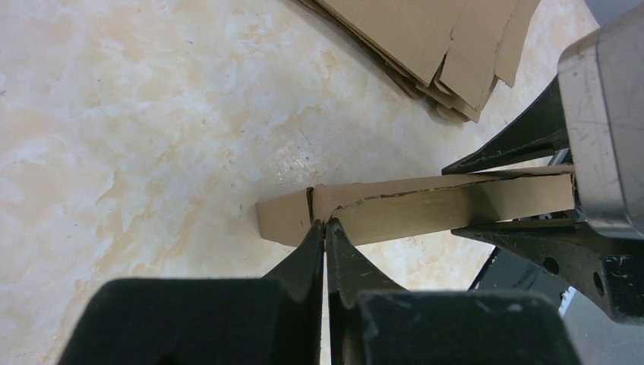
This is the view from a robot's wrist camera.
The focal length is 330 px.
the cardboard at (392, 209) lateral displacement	Right: 0.03 m
